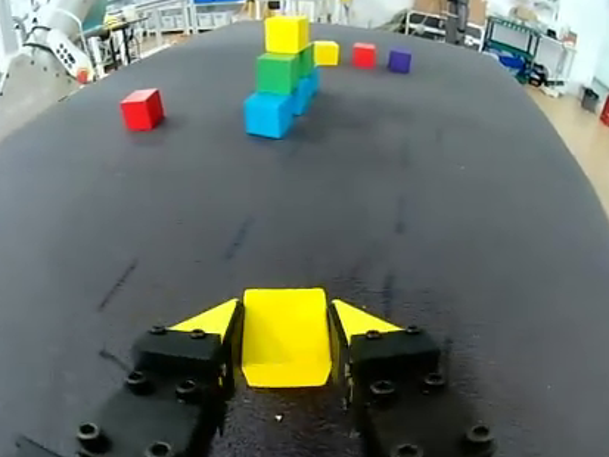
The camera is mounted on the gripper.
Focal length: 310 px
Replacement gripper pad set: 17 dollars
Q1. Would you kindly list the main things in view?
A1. Coloured cubes, a black gripper, a dark table, background equipment

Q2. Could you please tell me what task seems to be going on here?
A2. A robot gripper seems to be stacking coloured blocks.

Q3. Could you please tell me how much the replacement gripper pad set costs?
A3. The replacement gripper pad set costs 17 dollars.

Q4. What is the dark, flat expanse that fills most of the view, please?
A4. A black tabletop

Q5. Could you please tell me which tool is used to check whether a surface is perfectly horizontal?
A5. A spirit level

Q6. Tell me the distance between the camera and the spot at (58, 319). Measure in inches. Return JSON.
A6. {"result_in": 4.7}

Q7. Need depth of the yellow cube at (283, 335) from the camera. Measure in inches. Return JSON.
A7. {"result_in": 3.8}

